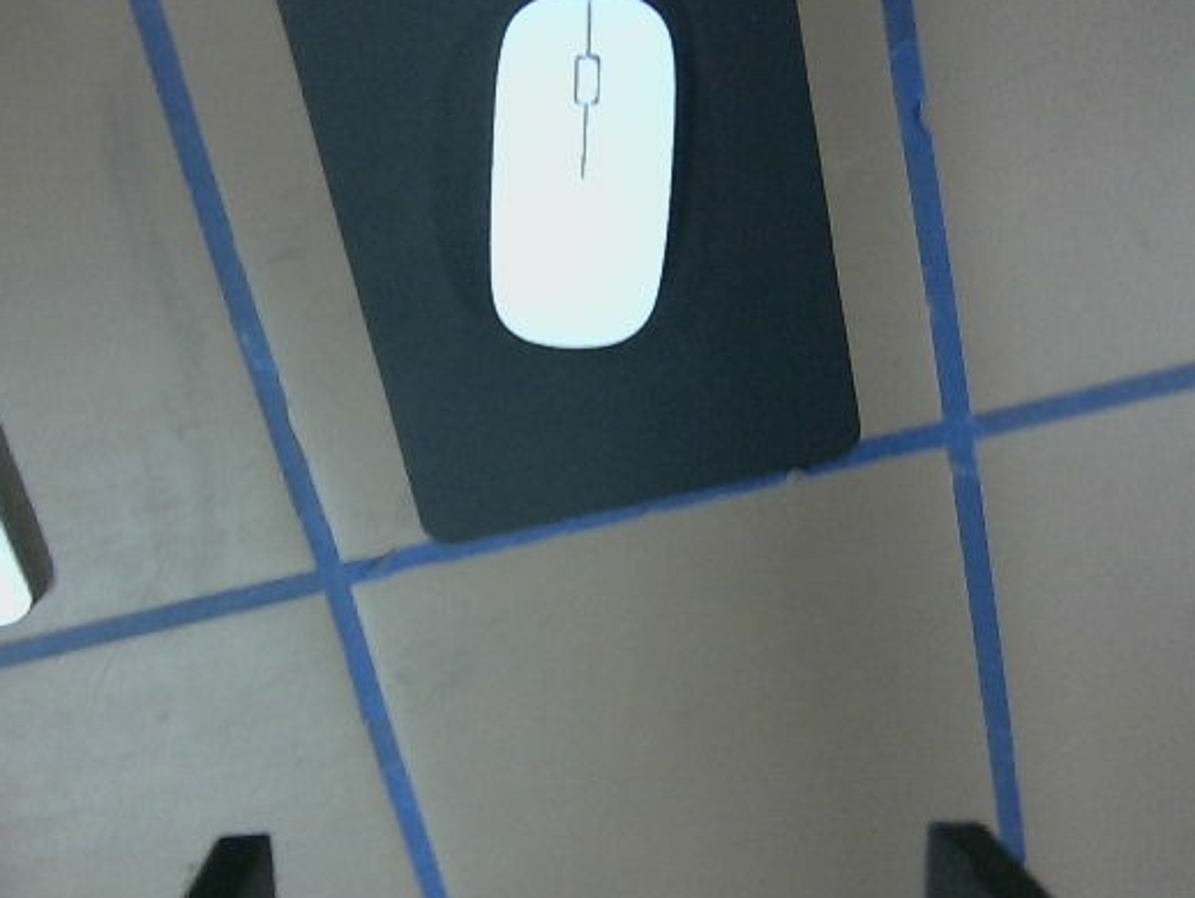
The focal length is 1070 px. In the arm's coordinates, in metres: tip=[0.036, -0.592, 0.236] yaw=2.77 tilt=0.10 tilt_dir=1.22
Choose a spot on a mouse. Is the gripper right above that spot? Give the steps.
Mouse: at (584, 79)
Going straight down, the gripper lands at: (546, 483)
Gap right in the image: about 0.013 m
Gap up in the image: about 0.137 m
Image right, in the arm's axes = (cos(yaw), sin(yaw)) = (cos(2.77), sin(2.77)) = (-0.932, 0.363)
Image up, in the arm's axes = (-sin(yaw), cos(yaw)) = (-0.363, -0.932)
Move = gap right * image right + gap up * image up = 0.013 * (-0.932, 0.363) + 0.137 * (-0.363, -0.932) = (-0.062, -0.123) m
New position = tip + move = (0.036, -0.592) + (-0.062, -0.123) = (-0.026, -0.715) m
Length of the move = sqrt((-0.062)^2 + (-0.123)^2) = 0.138 m
Lined up (within 0.02 m)? 0.138 >= 0.02, so no
